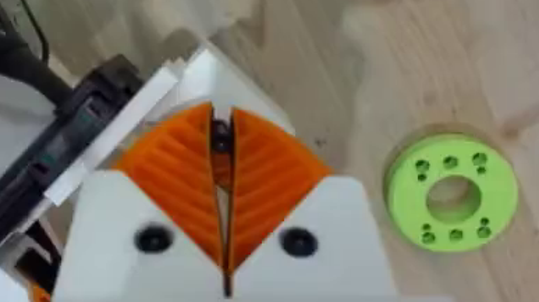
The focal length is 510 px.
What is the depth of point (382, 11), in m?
0.354
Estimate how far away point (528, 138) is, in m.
0.366
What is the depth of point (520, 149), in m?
0.369
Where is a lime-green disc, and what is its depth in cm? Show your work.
Pixel: (446, 226)
Edge pixels: (386, 192), (517, 192)
Size in the image = 517 - 386 = 131 px
True size ~ 8.9 cm
Distance from the camera = focal length * true size / size in the image = 510 * 8.9 / 131 = 34.6 cm
